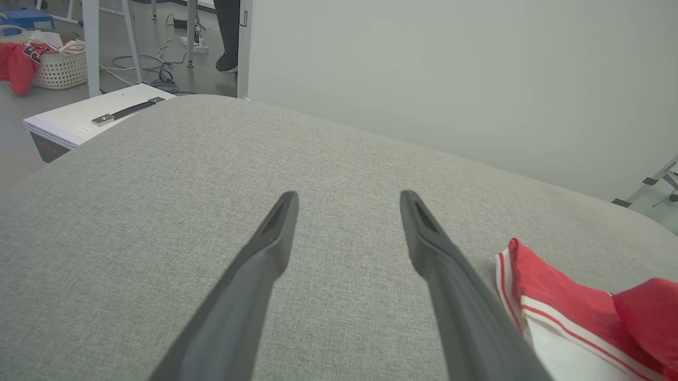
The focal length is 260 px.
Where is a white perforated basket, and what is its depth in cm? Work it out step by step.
Position in the image: (62, 72)
Edges: (58, 51), (60, 89)
Apparent span = sqrt((60 - 58)^2 + (89 - 51)^2) = 38 px
Physical span: about 14.1 cm
Distance from the camera = focal length * physical span / apparent span = 260 * 14.1 / 38 = 96.5 cm
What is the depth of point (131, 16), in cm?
101.3
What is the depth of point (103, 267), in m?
0.184
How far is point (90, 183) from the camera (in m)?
0.241
